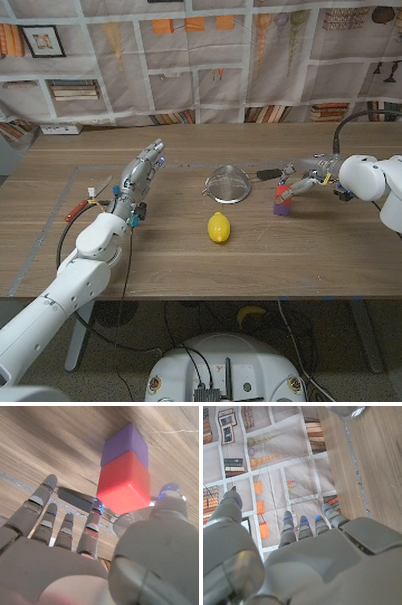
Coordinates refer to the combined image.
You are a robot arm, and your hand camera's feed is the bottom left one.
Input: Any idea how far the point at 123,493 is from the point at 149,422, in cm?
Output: Roughly 8.7 cm
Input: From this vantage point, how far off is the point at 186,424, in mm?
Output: Roughly 170 mm
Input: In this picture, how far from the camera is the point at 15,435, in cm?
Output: Roughly 20.6 cm
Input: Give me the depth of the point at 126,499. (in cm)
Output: Roughly 14.5 cm
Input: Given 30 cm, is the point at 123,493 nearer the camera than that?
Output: Yes
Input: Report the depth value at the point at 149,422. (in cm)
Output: Roughly 17.3 cm
